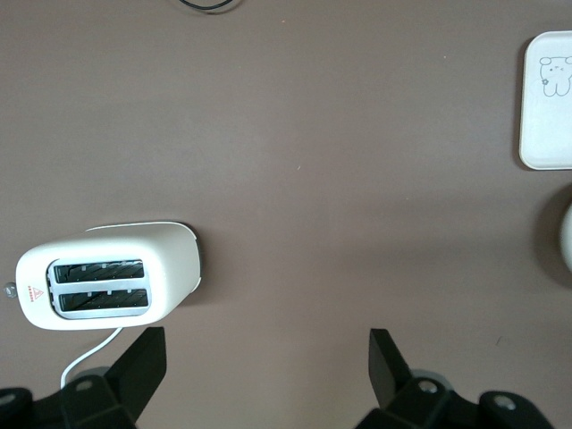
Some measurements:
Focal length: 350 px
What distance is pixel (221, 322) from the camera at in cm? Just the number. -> 64
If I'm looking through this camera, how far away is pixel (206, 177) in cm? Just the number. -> 61
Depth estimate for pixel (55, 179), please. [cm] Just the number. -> 62
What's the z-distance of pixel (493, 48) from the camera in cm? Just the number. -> 57
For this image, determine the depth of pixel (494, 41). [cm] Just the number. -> 57
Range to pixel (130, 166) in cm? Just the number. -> 62
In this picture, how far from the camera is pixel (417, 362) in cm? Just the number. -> 63
